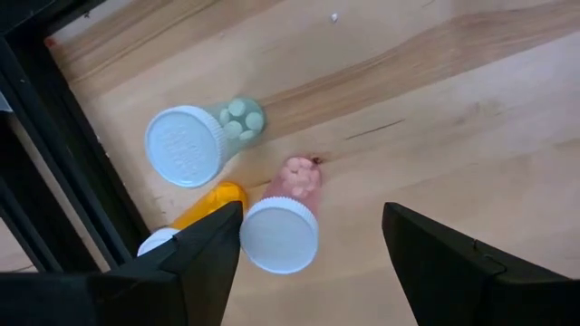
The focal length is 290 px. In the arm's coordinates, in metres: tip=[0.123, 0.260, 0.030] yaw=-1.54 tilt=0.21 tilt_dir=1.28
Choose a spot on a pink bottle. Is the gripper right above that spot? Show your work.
Pink bottle: pixel (283, 217)
Spot straight below the gripper: (319, 216)
Gap right in the image ≈ -0.009 m
Gap up in the image ≈ 0.008 m
Image right, in the arm's axes = (cos(yaw), sin(yaw)) = (cos(-1.54), sin(-1.54)) = (0.031, -1.000)
Image up, in the arm's axes = (-sin(yaw), cos(yaw)) = (1.000, 0.031)
Move = gap right × image right + gap up × image up = -0.009 × (0.031, -1.000) + 0.008 × (1.000, 0.031) = (0.008, 0.009) m
New position = tip + move = (0.123, 0.260) + (0.008, 0.009) = (0.131, 0.269) m
Distance to move = √(0.008² + 0.009²) = 0.012 m
Lined up (within 0.02 m)? 0.012 < 0.02, so yes
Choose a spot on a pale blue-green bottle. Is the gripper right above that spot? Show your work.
Pale blue-green bottle: pixel (204, 140)
Spot straight below the gripper: (319, 216)
Gap right in the image ≈ -0.032 m
Gap up in the image ≈ 0.032 m
Image right, in the arm's axes = (cos(yaw), sin(yaw)) = (cos(-1.54), sin(-1.54)) = (0.031, -1.000)
Image up, in the arm's axes = (-sin(yaw), cos(yaw)) = (1.000, 0.031)
Move = gap right × image right + gap up × image up = -0.032 × (0.031, -1.000) + 0.032 × (1.000, 0.031) = (0.031, 0.033) m
New position = tip + move = (0.123, 0.260) + (0.031, 0.033) = (0.154, 0.293) m
Distance to move = √(0.031² + 0.033²) = 0.045 m
Lined up (within 0.02 m)? 0.045 ≥ 0.02, so no
